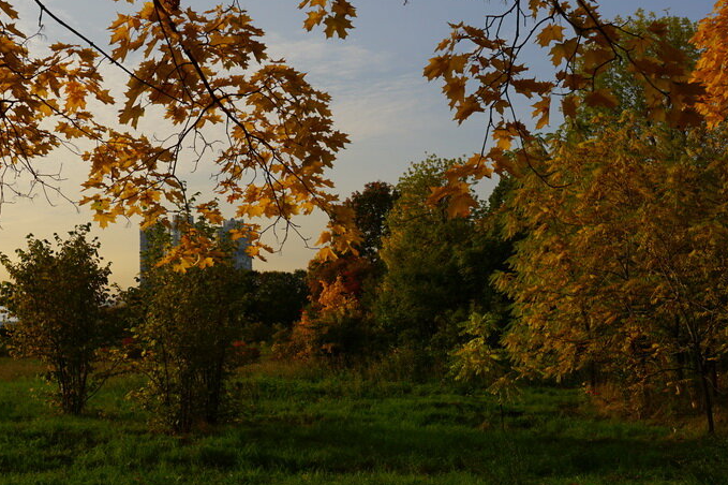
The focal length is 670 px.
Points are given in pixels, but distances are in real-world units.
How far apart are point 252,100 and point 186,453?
204 inches

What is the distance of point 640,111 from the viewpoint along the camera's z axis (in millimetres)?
17298

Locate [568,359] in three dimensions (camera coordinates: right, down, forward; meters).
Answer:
(3.36, 1.95, 11.29)

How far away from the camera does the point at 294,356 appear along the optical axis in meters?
19.9

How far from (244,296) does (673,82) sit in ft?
28.2

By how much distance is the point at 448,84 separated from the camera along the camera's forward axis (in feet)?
10.2

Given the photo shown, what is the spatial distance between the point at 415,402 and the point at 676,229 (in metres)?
5.56

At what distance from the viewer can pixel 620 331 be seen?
1122 centimetres

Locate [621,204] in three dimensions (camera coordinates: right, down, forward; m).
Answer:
(4.10, -0.60, 11.06)

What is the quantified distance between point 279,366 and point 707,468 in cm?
1276

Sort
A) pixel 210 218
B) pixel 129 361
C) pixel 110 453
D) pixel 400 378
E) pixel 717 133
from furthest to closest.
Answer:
1. pixel 400 378
2. pixel 717 133
3. pixel 129 361
4. pixel 110 453
5. pixel 210 218

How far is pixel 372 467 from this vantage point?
26.1 ft

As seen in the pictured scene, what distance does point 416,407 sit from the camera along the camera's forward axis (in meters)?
12.6

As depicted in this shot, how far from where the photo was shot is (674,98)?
2802 millimetres

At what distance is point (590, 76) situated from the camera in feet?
9.80

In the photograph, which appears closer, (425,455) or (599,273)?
(425,455)

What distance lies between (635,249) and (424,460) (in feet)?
17.8

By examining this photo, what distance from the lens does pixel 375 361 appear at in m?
18.4

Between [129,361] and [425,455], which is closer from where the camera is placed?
[425,455]

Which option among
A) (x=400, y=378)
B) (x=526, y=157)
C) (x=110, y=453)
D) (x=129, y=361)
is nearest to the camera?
(x=526, y=157)

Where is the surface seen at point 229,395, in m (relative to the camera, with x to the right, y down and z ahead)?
(-2.49, 2.83, 12.21)

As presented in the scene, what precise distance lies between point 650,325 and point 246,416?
6.80 m

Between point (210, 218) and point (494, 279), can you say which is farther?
point (494, 279)
